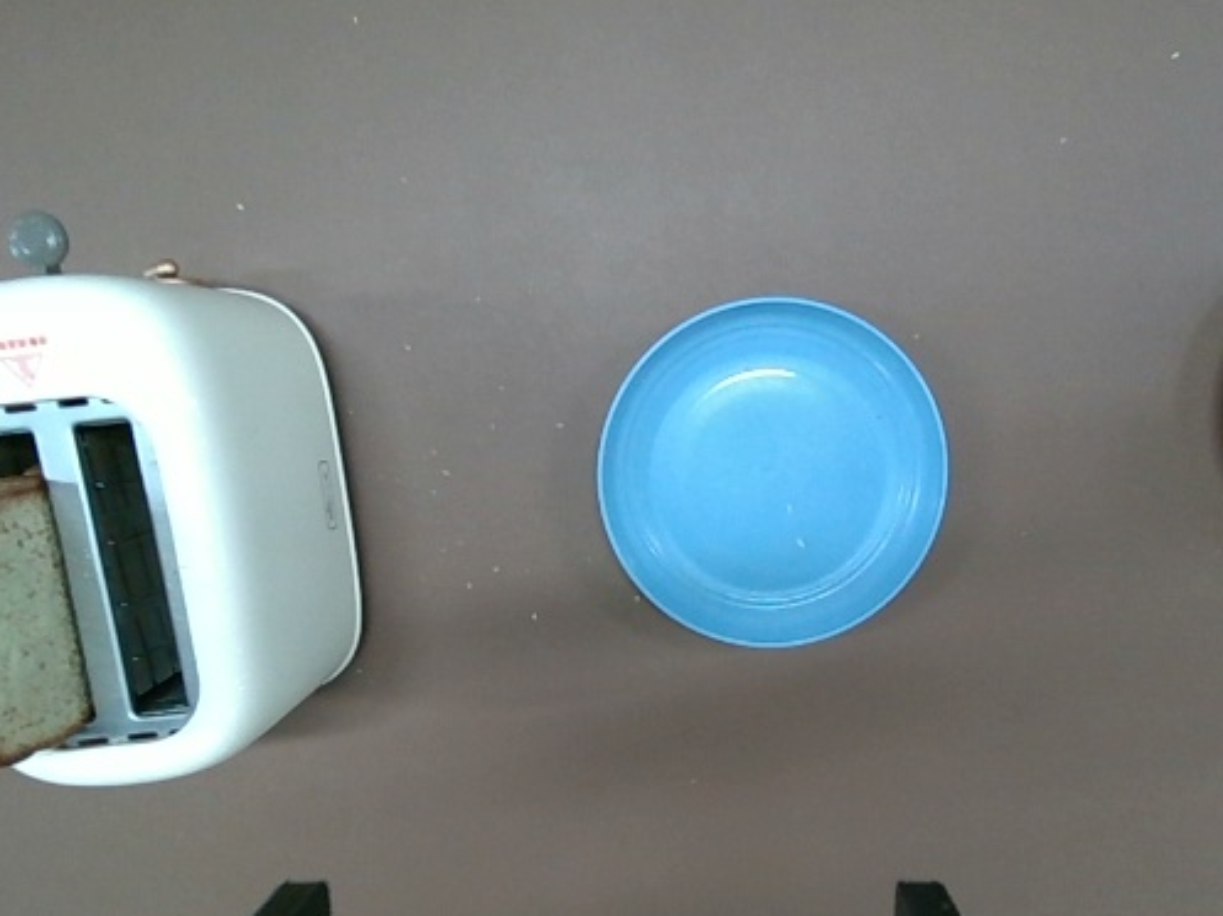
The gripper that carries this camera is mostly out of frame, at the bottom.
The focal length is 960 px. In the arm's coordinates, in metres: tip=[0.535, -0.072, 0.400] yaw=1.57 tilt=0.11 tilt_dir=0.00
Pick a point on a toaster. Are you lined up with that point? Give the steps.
Toaster: pixel (254, 506)
Going straight down, the gripper lands at: (659, 509)
Error right in the image ≈ -0.179 m
Error up in the image ≈ 0.028 m
Image right, in the arm's axes = (cos(yaw), sin(yaw)) = (cos(1.57), sin(1.57)) = (0.001, 1.000)
Image up, in the arm's axes = (-sin(yaw), cos(yaw)) = (-1.000, 0.001)
Move = error right × image right + error up × image up = -0.179 × (0.001, 1.000) + 0.028 × (-1.000, 0.001) = (-0.028, -0.179) m
Target = tip + move = (0.535, -0.072) + (-0.028, -0.179) = (0.507, -0.251) m
Length of the move = √((-0.028)² + (-0.179)²) = 0.181 m
Lined up (within 0.02 m)? 0.181 ≥ 0.02, so no
